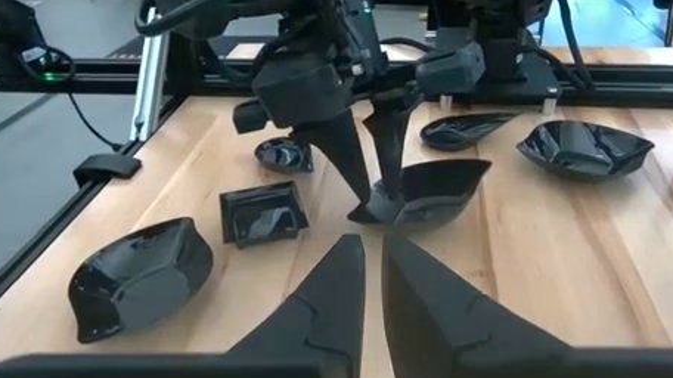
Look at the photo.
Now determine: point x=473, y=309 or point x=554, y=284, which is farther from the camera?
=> Point x=554, y=284.
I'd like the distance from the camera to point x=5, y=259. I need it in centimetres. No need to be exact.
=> Around 36 cm.
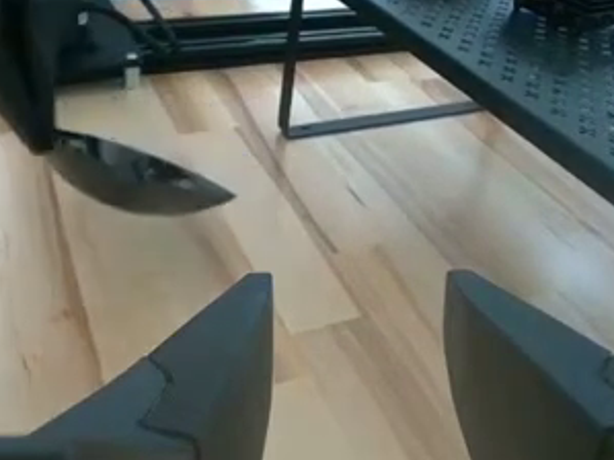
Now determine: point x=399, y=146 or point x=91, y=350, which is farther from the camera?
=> Point x=399, y=146.
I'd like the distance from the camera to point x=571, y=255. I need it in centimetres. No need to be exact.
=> Around 42 cm.
